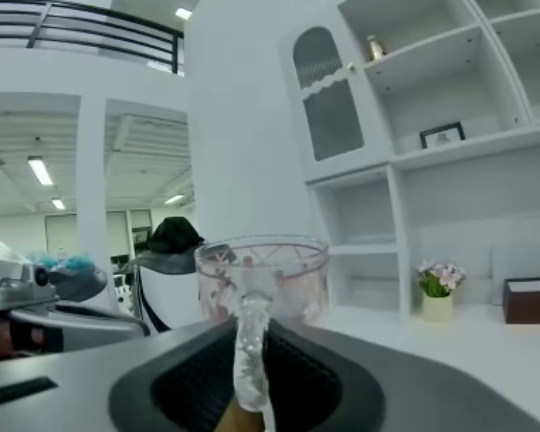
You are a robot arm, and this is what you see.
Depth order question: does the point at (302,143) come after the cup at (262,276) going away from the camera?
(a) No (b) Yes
(b)
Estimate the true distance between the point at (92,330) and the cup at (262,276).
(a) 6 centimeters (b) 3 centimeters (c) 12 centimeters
(c)
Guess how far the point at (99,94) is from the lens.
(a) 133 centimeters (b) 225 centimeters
(a)
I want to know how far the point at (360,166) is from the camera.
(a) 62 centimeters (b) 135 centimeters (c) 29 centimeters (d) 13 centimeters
(a)
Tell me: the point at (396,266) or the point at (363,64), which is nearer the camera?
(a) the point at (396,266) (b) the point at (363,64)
(b)
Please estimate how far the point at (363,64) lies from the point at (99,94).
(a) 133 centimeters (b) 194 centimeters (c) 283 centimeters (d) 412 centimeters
(b)
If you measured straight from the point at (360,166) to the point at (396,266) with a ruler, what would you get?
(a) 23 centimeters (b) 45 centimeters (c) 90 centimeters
(b)
